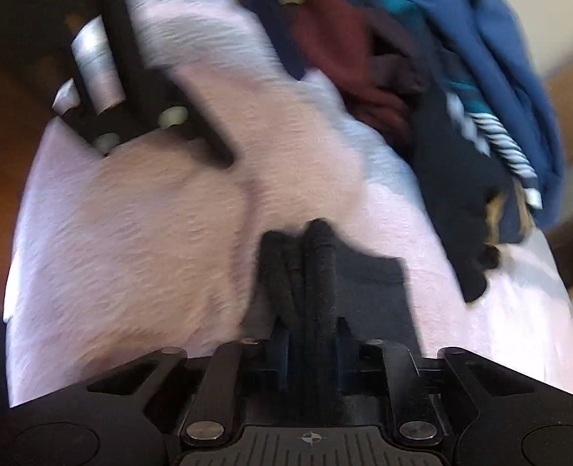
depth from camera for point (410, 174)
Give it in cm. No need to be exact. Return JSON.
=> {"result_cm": 33}
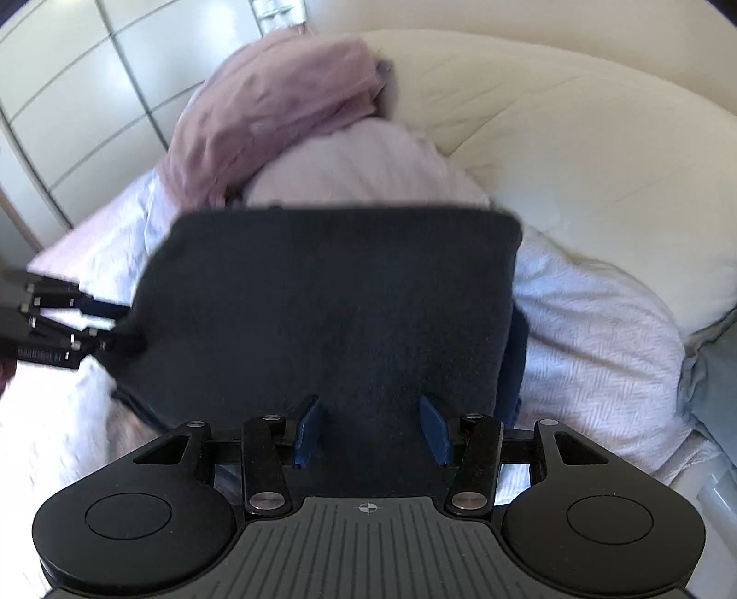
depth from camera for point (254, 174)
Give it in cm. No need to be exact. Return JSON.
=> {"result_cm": 50}
